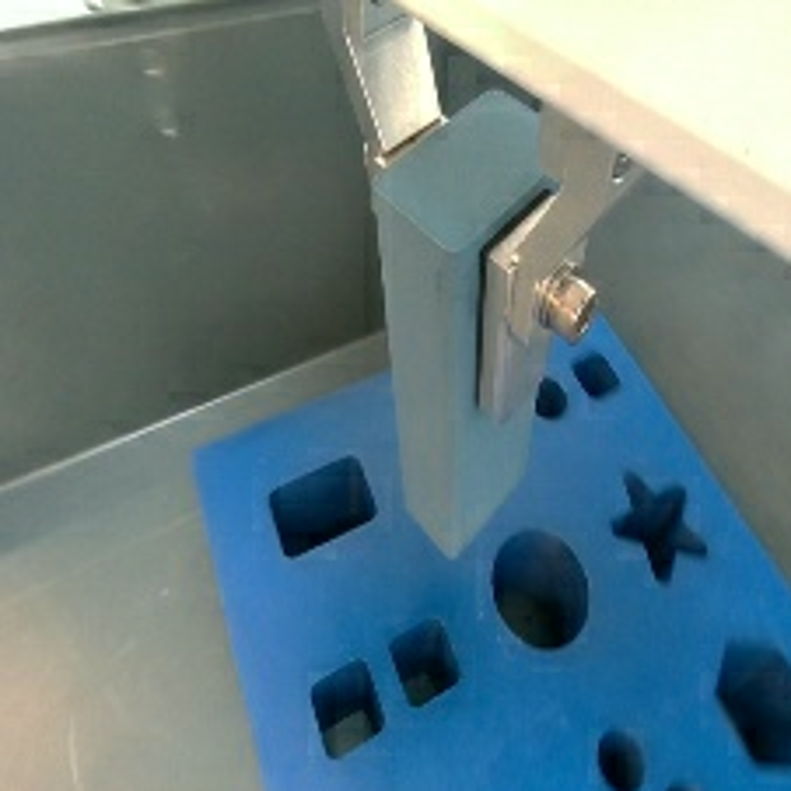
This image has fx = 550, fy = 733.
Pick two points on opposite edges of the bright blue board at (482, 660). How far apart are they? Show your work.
Real size ≈ 23.5 cm
Edges: (251, 713), (790, 591)
Apparent size = √((790 − 251)² + (713 − 591)²) = 553 px
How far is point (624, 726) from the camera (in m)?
0.21
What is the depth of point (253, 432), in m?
0.26
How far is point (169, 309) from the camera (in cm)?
29.1
